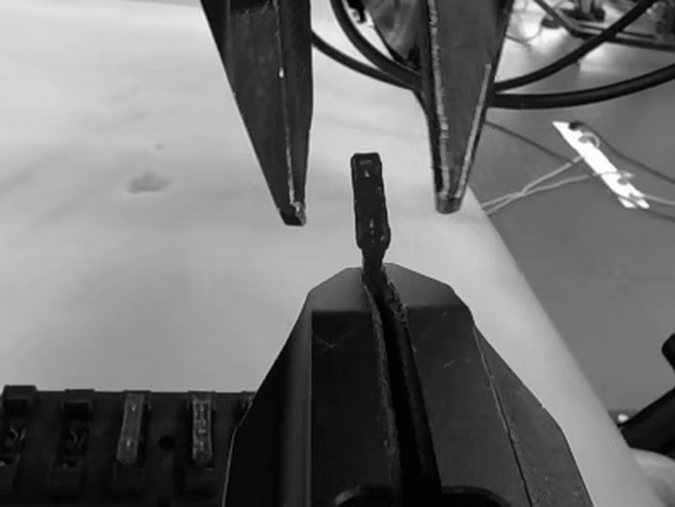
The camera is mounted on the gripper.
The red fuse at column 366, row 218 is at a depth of 0.092 metres.
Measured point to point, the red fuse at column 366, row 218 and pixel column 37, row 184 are 0.233 metres apart.
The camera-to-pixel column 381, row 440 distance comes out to 0.063 metres.
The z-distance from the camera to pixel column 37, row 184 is 0.281 metres.
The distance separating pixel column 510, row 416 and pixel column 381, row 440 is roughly 0.015 metres.
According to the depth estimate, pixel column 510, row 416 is 0.069 metres from the camera.
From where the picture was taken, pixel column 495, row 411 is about 0.067 metres away.
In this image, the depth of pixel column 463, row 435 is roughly 0.065 metres.
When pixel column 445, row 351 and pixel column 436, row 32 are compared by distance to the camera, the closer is pixel column 445, row 351.
